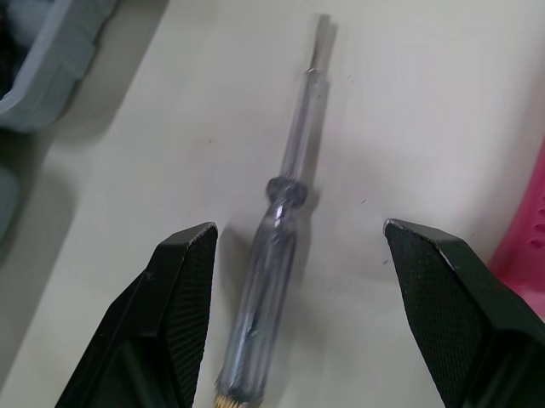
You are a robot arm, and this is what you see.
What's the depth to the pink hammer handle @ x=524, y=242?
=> approx. 3.3 inches
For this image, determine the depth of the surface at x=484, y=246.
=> approx. 3.8 inches
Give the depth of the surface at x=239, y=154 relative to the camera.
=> approx. 4.3 inches
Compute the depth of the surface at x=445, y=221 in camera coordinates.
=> approx. 3.9 inches
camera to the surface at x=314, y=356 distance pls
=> approx. 3.8 inches
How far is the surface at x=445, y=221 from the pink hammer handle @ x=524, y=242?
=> approx. 0.8 inches
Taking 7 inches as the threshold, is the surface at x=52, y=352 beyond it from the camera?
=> no
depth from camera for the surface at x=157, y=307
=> approx. 2.4 inches
